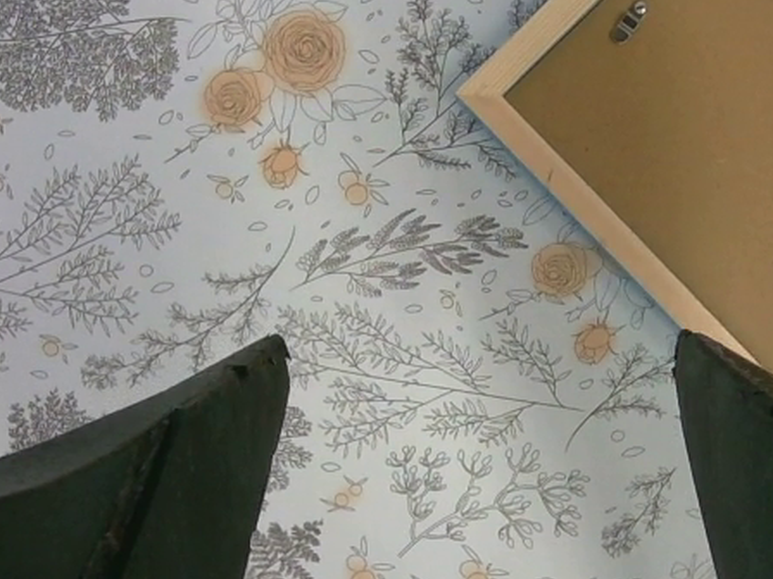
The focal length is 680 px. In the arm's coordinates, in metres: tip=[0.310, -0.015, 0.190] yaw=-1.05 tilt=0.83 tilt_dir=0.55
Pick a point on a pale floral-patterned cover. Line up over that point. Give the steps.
Pale floral-patterned cover: pixel (204, 142)
Where the gripper would land: (493, 290)
Offset right in the image ~ -0.137 m
Offset up in the image ~ 0.072 m
Image right, in the arm's axes = (cos(yaw), sin(yaw)) = (cos(-1.05), sin(-1.05)) = (0.498, -0.867)
Image up, in the arm's axes = (-sin(yaw), cos(yaw)) = (0.867, 0.498)
Move = offset right * image right + offset up * image up = -0.137 * (0.498, -0.867) + 0.072 * (0.867, 0.498) = (-0.006, 0.155) m
New position = tip + move = (0.310, -0.015) + (-0.006, 0.155) = (0.304, 0.140) m
Distance to move = sqrt((-0.006)**2 + 0.155**2) = 0.155 m
Lined up before the move (within 0.02 m)? 0.155 >= 0.02, so no
